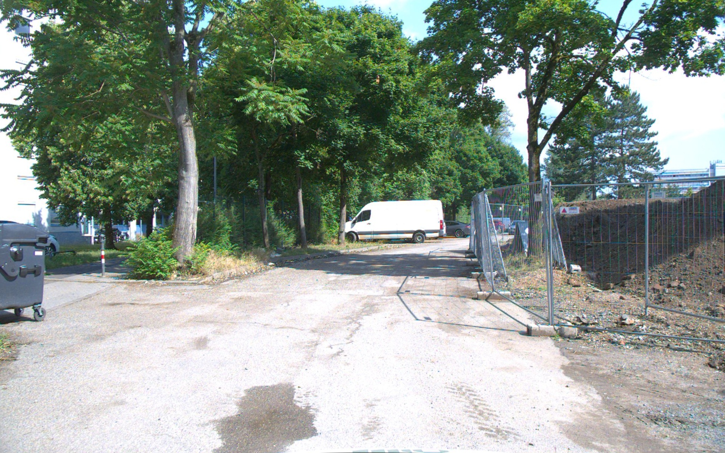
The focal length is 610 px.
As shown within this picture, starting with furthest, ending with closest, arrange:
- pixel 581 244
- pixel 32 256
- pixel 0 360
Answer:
1. pixel 581 244
2. pixel 32 256
3. pixel 0 360

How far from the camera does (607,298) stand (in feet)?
35.9

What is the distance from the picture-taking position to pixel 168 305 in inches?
436

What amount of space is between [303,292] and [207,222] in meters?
6.42

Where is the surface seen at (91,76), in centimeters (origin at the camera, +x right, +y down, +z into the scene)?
(-655, -329, 1439)

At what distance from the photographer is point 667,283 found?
38.9 feet

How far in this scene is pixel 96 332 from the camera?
8321mm

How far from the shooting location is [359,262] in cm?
2036

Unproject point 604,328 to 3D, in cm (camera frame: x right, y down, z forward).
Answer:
(324, 139, 837)

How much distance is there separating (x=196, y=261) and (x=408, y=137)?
15.6 metres

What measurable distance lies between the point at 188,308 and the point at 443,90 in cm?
943

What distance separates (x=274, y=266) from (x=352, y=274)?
10.4 ft

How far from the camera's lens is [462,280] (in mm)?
14424

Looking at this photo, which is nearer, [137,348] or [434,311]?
[137,348]

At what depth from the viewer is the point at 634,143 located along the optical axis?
234 feet

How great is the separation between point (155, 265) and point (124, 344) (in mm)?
7600

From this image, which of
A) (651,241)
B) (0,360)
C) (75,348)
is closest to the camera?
(0,360)

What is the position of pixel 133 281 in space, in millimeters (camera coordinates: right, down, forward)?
(-5603, 1340, 14513)

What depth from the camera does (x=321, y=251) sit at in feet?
79.9

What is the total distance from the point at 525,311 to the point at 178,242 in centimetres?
905

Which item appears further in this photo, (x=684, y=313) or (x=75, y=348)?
(x=684, y=313)

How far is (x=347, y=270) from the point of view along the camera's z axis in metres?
17.4

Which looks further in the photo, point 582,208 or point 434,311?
point 582,208
